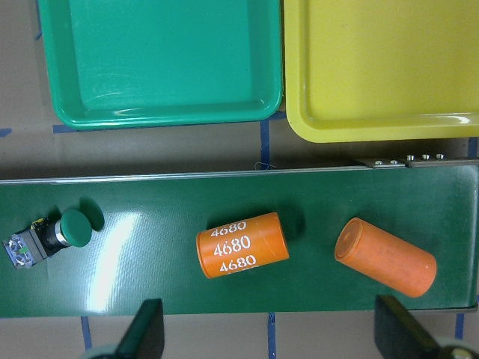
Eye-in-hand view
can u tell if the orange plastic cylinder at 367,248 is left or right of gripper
Right.

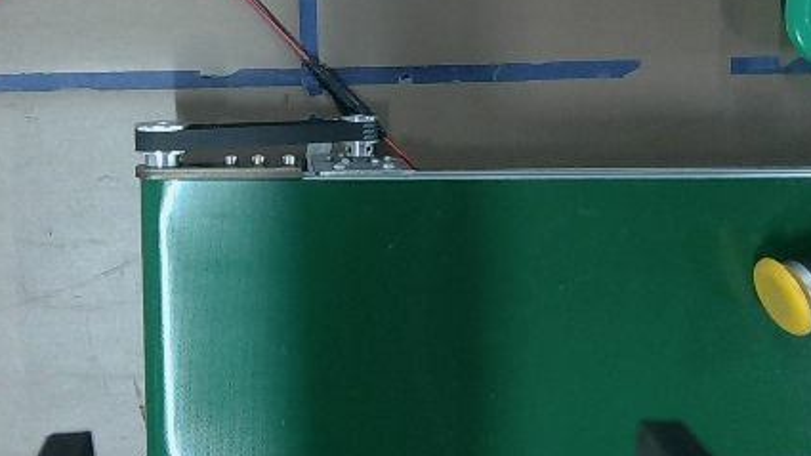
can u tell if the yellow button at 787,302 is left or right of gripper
Right.

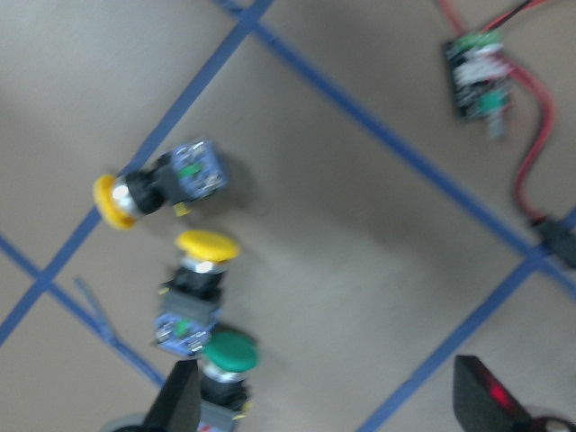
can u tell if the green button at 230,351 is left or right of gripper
Left.

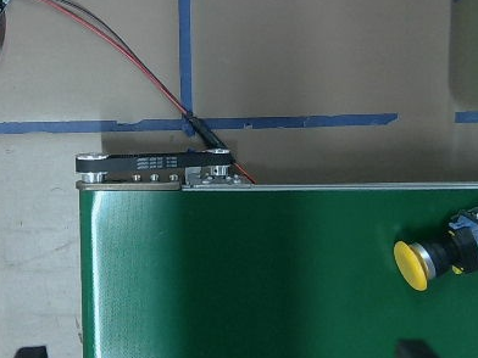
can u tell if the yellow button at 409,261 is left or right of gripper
Right.

